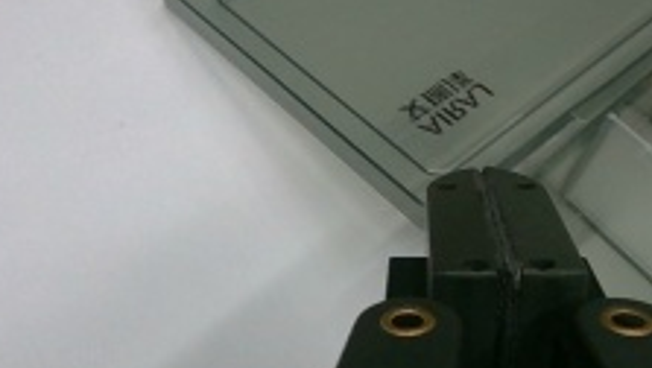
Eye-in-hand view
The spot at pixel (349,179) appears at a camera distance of 19.6 cm.
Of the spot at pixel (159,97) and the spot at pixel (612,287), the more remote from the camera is the spot at pixel (159,97).
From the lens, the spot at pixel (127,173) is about 19.7 cm away.
